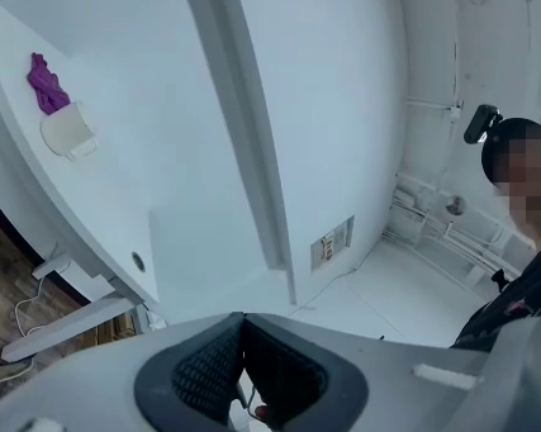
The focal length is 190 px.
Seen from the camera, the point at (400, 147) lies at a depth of 5.6 feet.
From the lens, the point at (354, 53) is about 3.2 feet away.
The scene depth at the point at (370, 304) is 5.9 feet.
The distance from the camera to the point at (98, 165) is 1.4 feet.
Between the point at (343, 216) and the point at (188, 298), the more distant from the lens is the point at (343, 216).
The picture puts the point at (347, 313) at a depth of 5.8 feet.
